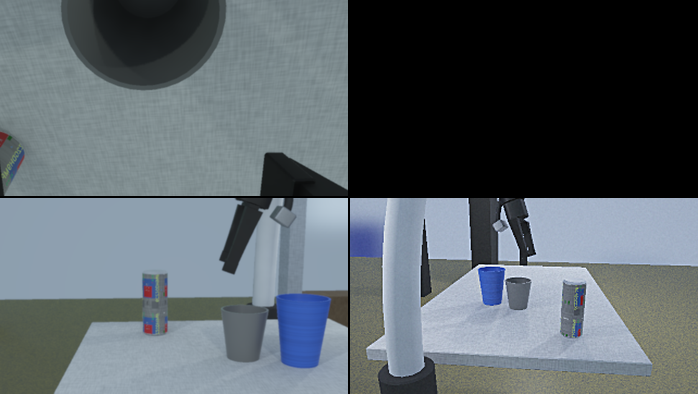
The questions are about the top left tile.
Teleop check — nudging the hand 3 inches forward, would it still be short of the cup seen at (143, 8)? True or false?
true
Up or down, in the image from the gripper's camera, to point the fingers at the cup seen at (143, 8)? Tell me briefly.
Camera frame says up.
